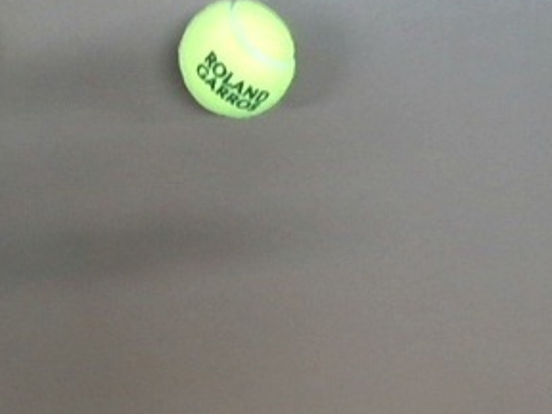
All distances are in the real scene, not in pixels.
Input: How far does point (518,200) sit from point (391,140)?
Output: 9.6 cm
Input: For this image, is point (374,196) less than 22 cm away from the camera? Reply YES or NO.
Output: NO
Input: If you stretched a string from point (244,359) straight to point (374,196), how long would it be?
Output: 15.2 cm
